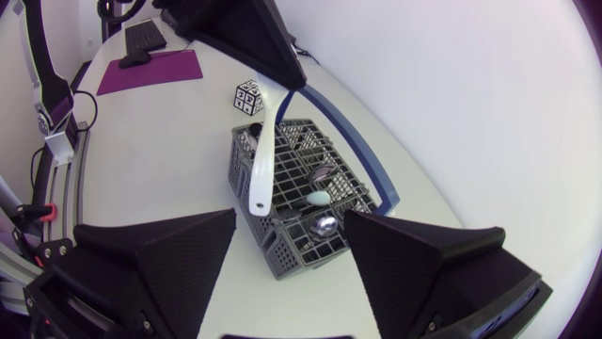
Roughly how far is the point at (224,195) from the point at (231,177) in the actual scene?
roughly 1.4 inches

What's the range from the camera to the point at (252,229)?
roughly 12.7 inches

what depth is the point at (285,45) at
roughly 4.4 inches

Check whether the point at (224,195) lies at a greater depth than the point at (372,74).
no

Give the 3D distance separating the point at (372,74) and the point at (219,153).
roughly 24.4 inches

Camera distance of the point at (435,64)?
roughly 19.9 inches

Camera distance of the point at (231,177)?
roughly 14.3 inches

